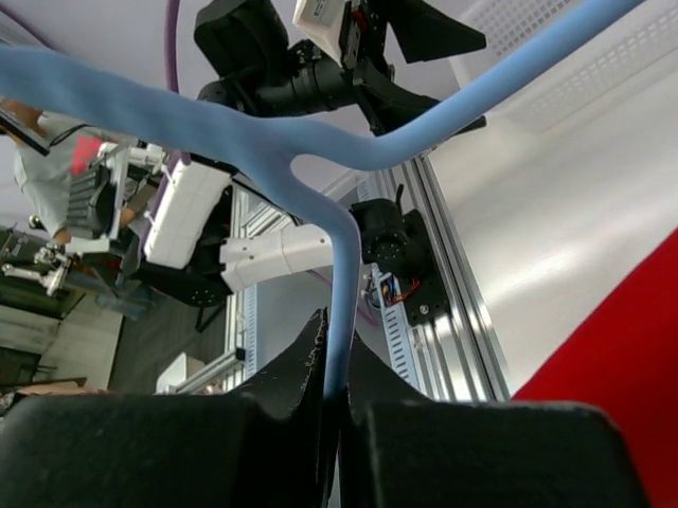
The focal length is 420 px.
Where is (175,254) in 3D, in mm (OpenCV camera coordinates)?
(-206, -4, 521)

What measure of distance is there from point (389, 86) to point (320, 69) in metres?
0.078

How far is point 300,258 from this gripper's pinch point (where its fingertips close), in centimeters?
43.0

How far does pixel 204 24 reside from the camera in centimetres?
33.7

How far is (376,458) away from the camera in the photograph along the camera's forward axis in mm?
34

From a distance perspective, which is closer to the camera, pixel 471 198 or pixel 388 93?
pixel 388 93

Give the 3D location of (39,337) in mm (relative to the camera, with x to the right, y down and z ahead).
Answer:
(-2996, 797, 4107)

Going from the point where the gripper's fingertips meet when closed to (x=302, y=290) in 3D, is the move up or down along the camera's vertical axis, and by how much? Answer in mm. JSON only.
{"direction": "down", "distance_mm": 49}

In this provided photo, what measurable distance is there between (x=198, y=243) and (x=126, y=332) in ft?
13.623

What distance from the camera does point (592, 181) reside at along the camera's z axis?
513 millimetres

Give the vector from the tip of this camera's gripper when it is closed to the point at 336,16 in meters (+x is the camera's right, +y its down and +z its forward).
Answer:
(0.002, -0.199, 0.156)

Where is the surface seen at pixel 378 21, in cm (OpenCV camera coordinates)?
(3.4, -20.3, 35.3)

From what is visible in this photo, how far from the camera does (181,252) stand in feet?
1.705

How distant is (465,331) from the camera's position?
566mm

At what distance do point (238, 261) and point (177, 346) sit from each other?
9.380ft

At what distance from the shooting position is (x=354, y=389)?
80 mm

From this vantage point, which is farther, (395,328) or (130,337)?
(130,337)

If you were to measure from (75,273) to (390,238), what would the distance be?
10.971 ft

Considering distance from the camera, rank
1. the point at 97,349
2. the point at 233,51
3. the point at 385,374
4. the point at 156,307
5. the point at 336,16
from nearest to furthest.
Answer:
the point at 385,374, the point at 336,16, the point at 233,51, the point at 156,307, the point at 97,349

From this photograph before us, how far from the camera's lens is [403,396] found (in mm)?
76

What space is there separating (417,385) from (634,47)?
0.499 meters

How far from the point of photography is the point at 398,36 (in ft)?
1.274

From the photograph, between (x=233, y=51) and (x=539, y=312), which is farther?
(x=539, y=312)

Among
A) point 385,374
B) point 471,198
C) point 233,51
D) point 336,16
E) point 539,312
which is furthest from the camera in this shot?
point 471,198

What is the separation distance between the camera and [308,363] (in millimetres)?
94

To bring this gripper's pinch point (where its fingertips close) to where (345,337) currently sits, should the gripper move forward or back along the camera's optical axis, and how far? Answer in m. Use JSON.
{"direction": "back", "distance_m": 0.048}

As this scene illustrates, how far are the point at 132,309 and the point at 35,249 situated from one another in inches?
38.53
